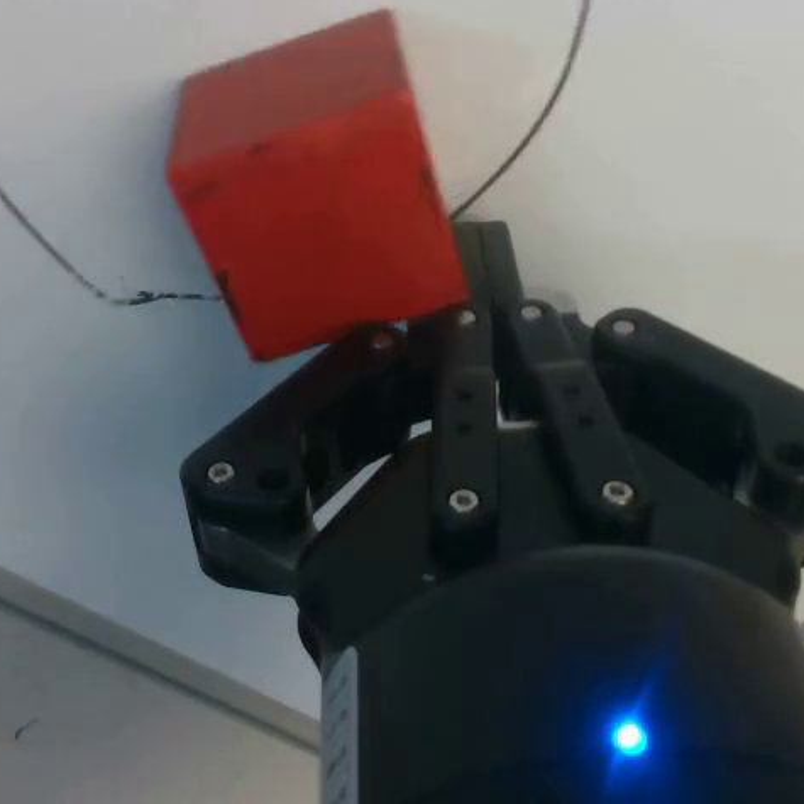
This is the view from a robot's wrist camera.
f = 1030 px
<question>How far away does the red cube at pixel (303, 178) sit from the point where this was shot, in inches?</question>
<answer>7.4</answer>
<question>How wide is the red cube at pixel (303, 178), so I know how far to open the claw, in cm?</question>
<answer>4.6</answer>
